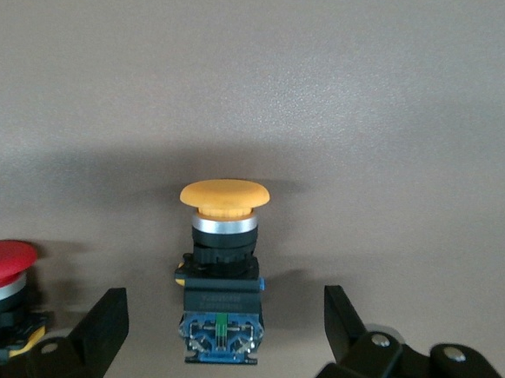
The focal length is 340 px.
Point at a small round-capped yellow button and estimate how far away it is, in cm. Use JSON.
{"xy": [227, 199], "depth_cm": 14.3}
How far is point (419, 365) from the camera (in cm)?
9.9
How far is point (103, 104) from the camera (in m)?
0.163
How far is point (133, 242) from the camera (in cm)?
16.9
